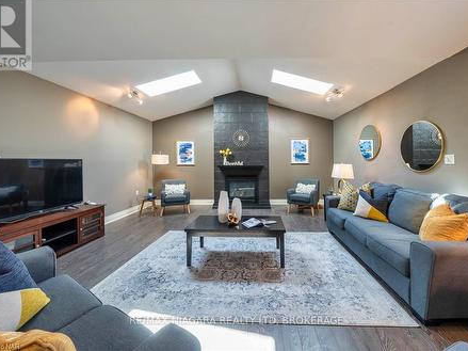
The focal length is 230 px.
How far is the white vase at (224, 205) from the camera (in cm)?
285.4
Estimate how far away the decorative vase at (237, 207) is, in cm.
288.1
